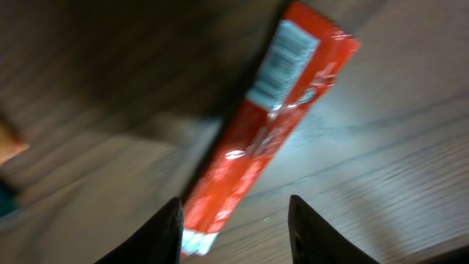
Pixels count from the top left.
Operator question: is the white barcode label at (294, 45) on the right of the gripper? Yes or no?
yes
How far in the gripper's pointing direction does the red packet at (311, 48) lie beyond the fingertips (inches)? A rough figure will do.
approximately 1 inch
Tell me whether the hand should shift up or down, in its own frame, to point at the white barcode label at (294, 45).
up
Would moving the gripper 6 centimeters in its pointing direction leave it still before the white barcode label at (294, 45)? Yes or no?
no
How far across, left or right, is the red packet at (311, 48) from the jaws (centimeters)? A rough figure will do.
right: 3 centimeters
